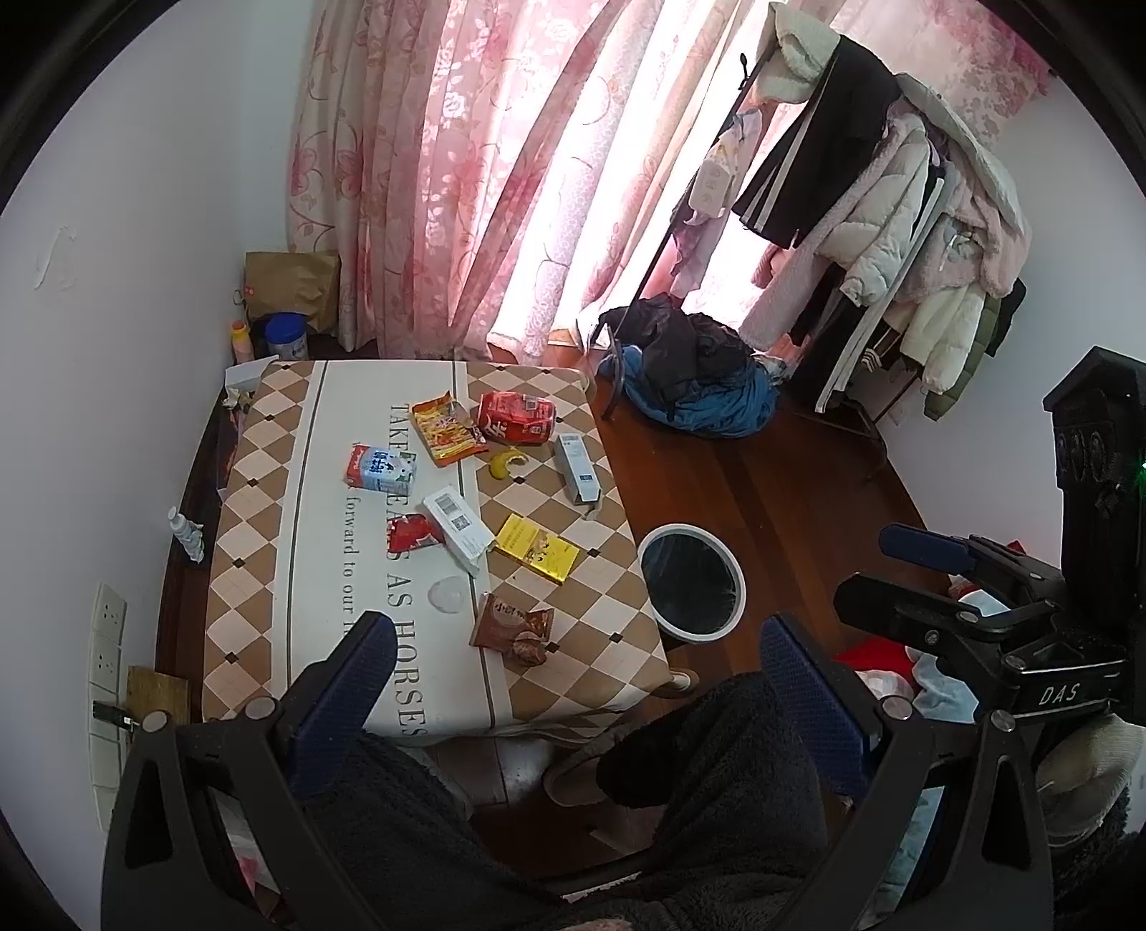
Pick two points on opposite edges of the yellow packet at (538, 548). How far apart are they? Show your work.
Actual size ≈ 10.5 cm
Opposite edges: (501, 527), (572, 568)
Size in pixels = √((572 − 501)² + (568 − 527)²) = 82 px
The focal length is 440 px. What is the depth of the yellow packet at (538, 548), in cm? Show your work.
Depth = focal length × actual size ÷ size in pixels = 440 × 10.5 ÷ 82 = 56.3 cm
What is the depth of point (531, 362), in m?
1.428
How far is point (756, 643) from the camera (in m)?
1.106
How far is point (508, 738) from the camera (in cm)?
81.2
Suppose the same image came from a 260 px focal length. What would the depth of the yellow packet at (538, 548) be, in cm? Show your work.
Depth = focal length × actual size ÷ size in pixels = 260 × 10.5 ÷ 82 = 33.3 cm
